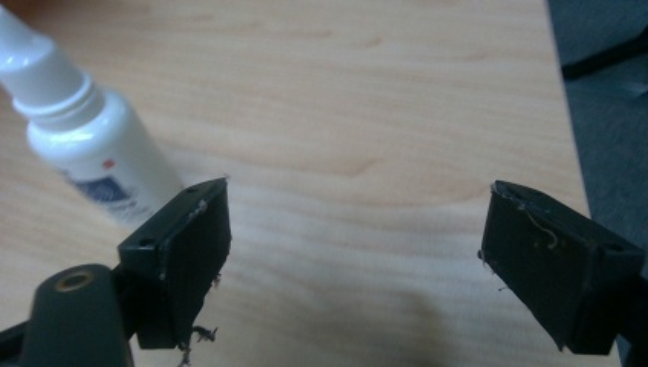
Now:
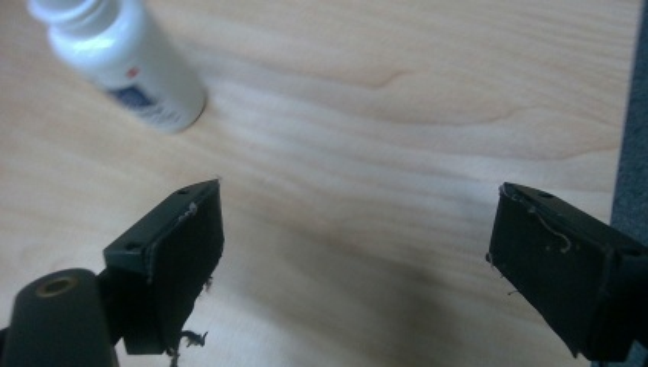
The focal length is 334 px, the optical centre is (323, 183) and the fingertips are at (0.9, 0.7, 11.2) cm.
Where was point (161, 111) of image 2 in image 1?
[134, 205]
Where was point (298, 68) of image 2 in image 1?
[276, 162]
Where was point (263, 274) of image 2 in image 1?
out of view
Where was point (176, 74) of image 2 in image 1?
[154, 168]
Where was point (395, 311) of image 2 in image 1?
out of view
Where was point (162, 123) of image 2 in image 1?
[135, 217]
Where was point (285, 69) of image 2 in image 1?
[263, 164]
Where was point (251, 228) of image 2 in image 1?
[227, 330]
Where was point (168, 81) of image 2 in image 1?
[144, 175]
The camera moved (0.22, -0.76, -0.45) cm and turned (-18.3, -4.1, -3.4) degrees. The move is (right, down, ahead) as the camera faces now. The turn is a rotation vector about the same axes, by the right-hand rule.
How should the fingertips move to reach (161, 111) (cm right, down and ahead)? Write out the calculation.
Match in image 1: (134, 205)
Lens distortion: small
Corrected for the turn = (134, 205) rotated by (18.3, 4.1, 3.4) degrees = (161, 87)
Disparity in y = 87 − 111 = -24 px
Pixels from centre = 87 − 183 = -96 px
Depth = (focal length × move down − pixels from centre × move ahead) ÷ disparity = (334 × (-0.76) − (-96) × (-0.45)) ÷ (-24) = (-253.84 − 43.2) ÷ (-24) = -297.04 ÷ (-24) = 12.4 cm
Right of the camera = (x − centre x) × depth ÷ focal length = (161 − 323) × 12.4 ÷ 334 = -6.0 cm
Down from the camera = (y − centre y) × depth ÷ focal length = (111 − 183) × 12.4 ÷ 334 = -2.7 cm
From the fingertips = (right, down, depth) − fingertips = (-6.0, -2.7, 12.4) − (0.9, 0.7, 11.2) = (-6.9, -3.4, 1.2) cm
Between the fingers? no
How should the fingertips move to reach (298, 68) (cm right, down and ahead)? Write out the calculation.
Match in image 1: (276, 162)
Lens distortion: small
Corrected for the turn = (276, 162) rotated by (18.3, 4.1, 3.4) degrees = (302, 47)
Disparity in y = 47 − 68 = -21 px
Pixels from centre = 47 − 183 = -136 px
Depth = (focal length × move down − pixels from centre × move ahead) ÷ disparity = (334 × (-0.76) − (-136) × (-0.45)) ÷ (-21) = (-253.84 − 61.2) ÷ (-21) = -315.04 ÷ (-21) = 15.0 cm
Right of the camera = (x − centre x) × depth ÷ focal length = (298 − 323) × 15.0 ÷ 334 = -1.1 cm
Down from the camera = (y − centre y) × depth ÷ focal length = (68 − 183) × 15.0 ÷ 334 = -5.2 cm
From the fingertips = (right, down, depth) − fingertips = (-1.1, -5.2, 15.0) − (0.9, 0.7, 11.2) = (-2.0, -5.9, 3.8) cm
Between the fingers? no
